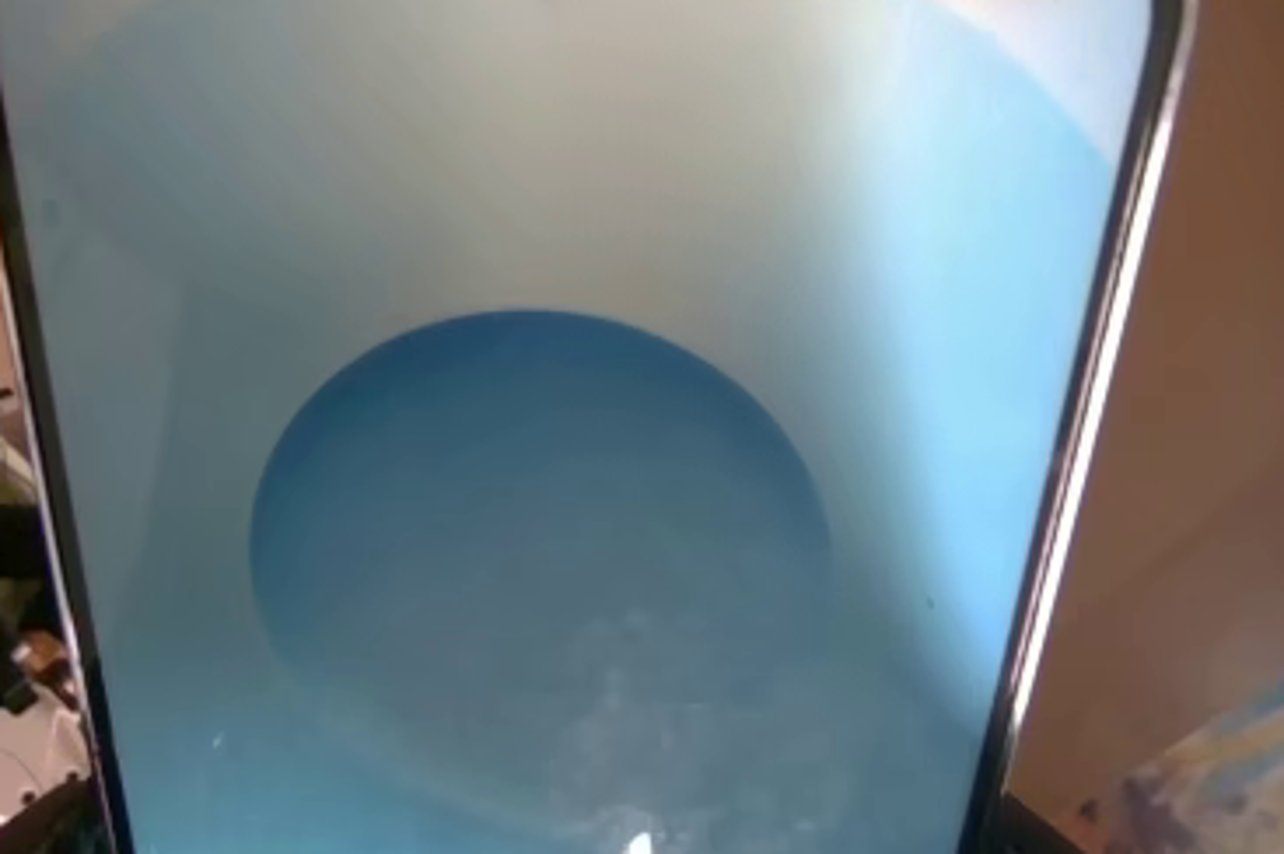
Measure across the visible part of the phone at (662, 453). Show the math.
Actual span ≈ 7.1 cm
Edge pixels: (40, 453), (1086, 453)
Span in the image = 1086 - 40 = 1046 px
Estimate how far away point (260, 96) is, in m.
0.068
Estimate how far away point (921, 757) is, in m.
0.086
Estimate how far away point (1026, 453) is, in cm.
7.6
